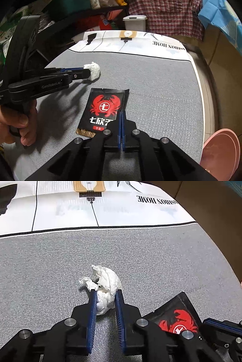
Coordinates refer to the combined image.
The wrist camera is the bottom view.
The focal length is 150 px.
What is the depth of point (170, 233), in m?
0.229
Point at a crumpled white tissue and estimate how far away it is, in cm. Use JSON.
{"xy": [106, 282], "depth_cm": 13.0}
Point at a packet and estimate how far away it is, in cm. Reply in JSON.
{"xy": [177, 316], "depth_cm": 13.8}
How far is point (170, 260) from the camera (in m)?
0.193
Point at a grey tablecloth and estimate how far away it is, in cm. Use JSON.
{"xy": [9, 280], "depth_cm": 13.7}
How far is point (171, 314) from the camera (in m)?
0.140
